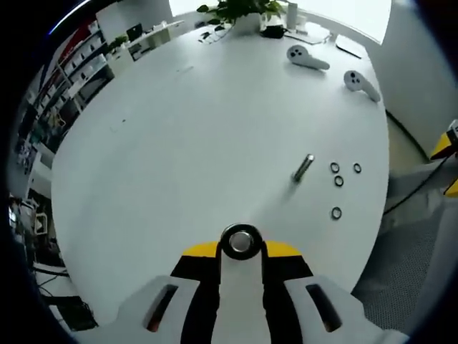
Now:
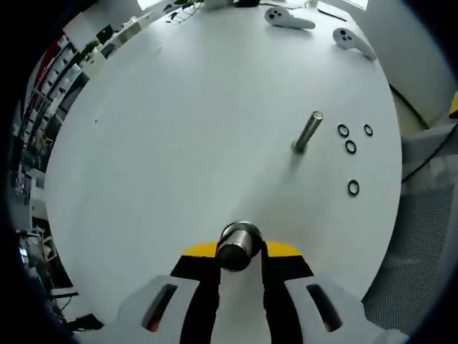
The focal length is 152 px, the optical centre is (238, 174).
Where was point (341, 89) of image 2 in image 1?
[340, 130]
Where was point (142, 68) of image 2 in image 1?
[170, 82]
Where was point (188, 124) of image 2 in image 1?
[211, 146]
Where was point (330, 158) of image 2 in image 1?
[320, 189]
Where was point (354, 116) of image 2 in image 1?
[347, 155]
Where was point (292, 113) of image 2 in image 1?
[295, 150]
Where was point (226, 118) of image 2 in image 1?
[243, 147]
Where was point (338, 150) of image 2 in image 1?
[328, 183]
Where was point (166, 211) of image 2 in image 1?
[184, 212]
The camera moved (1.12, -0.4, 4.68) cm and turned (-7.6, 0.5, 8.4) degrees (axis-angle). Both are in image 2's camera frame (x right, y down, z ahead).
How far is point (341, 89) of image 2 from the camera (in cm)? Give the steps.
Match in image 1: (340, 130)
Lens distortion: too large to triangulate
Depth ≈ 17.2 cm
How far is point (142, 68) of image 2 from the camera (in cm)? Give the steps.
Match in image 1: (170, 82)
Lens distortion: too large to triangulate
Depth ≈ 24.4 cm
